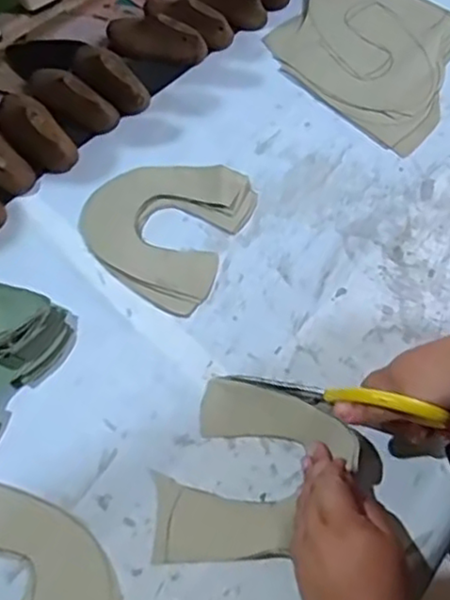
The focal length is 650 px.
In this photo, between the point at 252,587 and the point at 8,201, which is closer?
the point at 252,587

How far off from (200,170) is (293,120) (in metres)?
0.127

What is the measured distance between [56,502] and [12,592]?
69 millimetres

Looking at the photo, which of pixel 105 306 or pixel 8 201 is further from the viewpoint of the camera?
pixel 8 201

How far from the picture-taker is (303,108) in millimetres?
765

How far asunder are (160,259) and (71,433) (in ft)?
0.600

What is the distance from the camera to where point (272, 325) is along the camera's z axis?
66.6 cm

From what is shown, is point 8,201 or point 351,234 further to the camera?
point 8,201

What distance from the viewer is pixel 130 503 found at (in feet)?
2.068

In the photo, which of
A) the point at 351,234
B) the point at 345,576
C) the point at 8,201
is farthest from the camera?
the point at 8,201

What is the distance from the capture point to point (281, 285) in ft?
2.238

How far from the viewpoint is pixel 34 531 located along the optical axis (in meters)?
0.637

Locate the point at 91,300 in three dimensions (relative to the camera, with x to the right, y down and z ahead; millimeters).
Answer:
(-131, -6, 712)

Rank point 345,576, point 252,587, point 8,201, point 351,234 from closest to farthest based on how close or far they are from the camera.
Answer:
point 345,576 < point 252,587 < point 351,234 < point 8,201

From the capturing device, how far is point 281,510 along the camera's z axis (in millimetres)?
594

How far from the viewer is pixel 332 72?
0.770 m

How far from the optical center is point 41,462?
65.5cm

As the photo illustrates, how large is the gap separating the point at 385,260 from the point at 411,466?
0.199m

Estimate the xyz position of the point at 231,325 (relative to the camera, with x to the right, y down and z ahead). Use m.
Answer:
(0.009, 0.021, 0.675)

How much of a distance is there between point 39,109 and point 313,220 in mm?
351

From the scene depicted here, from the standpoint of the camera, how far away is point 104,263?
725mm

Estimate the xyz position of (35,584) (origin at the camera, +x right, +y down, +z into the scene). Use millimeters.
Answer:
(-146, 222, 622)

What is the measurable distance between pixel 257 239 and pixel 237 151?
11.9 centimetres
